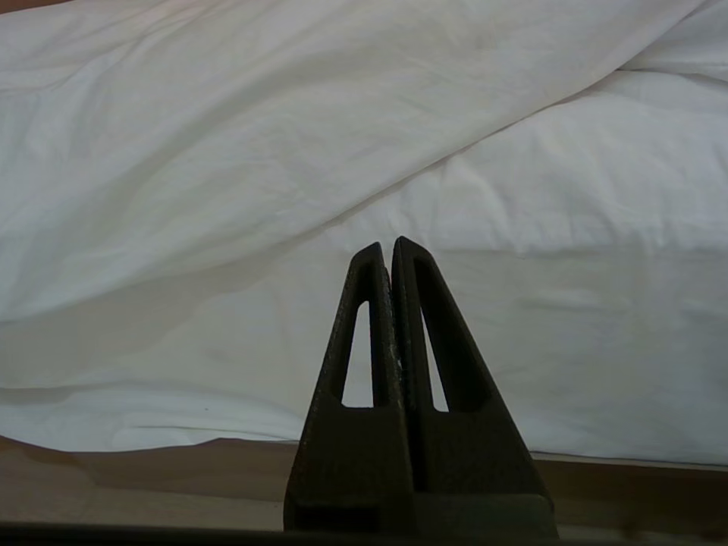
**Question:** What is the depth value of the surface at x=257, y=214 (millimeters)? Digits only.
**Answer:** 356

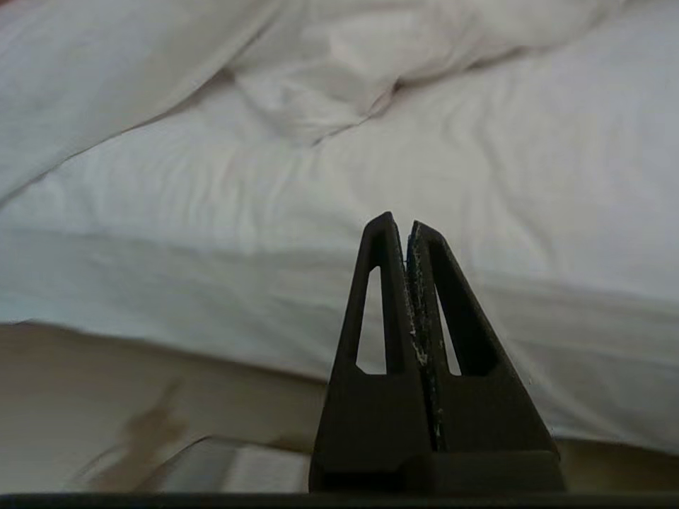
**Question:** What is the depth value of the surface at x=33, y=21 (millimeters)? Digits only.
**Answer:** 595

